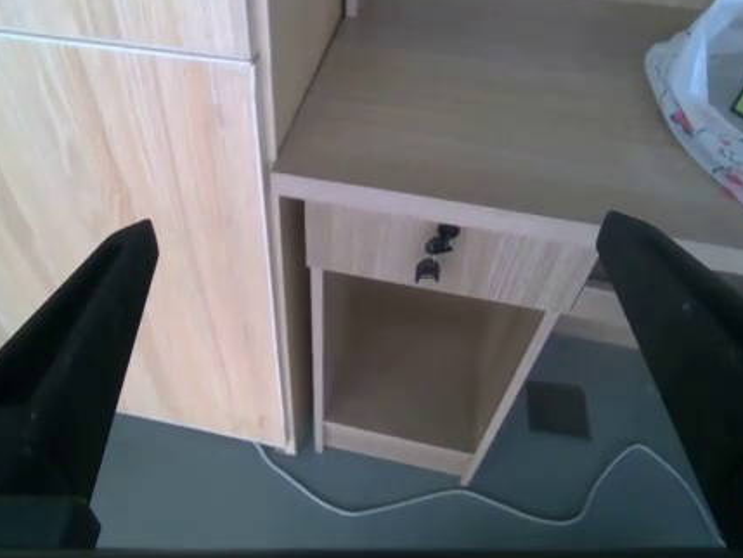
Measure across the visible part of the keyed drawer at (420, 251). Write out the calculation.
Actual size: about 28.3 cm
Opposite edges: (307, 231), (583, 282)
Size in pixels = sqrt((583 - 307)^2 + (282 - 231)^2) = 281 px
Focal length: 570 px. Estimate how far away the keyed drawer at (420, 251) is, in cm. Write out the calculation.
Depth = focal length * actual size / size in pixels = 570 * 28.3 / 281 = 57.4 cm
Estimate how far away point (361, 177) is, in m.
0.530
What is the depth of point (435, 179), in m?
0.530
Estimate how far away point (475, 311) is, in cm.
110.9
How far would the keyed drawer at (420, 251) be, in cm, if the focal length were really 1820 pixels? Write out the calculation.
Depth = focal length * actual size / size in pixels = 1820 * 28.3 / 281 = 183.3 cm
